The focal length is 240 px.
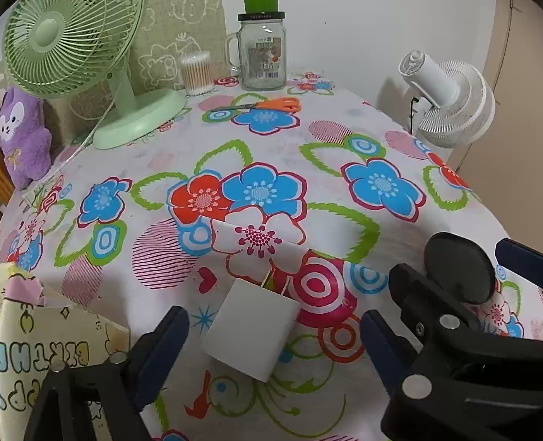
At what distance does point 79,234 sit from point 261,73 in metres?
0.335

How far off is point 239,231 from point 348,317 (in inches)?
3.81

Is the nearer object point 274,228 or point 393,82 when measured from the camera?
point 274,228

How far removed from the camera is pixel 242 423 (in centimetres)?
9.3

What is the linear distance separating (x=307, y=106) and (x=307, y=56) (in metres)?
0.272

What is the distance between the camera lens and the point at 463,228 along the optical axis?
17.0 centimetres

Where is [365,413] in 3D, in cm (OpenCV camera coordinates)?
(5.3, 10.6, 9.2)

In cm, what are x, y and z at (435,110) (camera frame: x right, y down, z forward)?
(43.1, -30.7, 47.6)

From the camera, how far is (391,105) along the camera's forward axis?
25.21 inches

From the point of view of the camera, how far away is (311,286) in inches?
5.66

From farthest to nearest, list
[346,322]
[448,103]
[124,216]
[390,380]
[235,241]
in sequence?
[448,103], [124,216], [235,241], [346,322], [390,380]

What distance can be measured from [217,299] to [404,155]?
24.3 centimetres

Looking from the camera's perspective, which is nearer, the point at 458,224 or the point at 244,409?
the point at 244,409

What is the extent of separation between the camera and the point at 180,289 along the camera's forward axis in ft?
0.480

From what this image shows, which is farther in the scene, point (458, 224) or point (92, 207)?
point (92, 207)

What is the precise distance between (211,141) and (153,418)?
0.265 meters

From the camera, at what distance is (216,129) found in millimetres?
275

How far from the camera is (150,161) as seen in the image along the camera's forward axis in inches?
9.57

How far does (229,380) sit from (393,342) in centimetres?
9.1

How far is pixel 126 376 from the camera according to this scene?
5.6 centimetres

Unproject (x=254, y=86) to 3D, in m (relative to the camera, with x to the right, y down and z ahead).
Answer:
(-0.028, -0.221, 0.346)

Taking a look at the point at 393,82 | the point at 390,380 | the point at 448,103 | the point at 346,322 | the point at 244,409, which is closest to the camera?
the point at 390,380

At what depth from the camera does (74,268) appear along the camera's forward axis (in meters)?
0.158
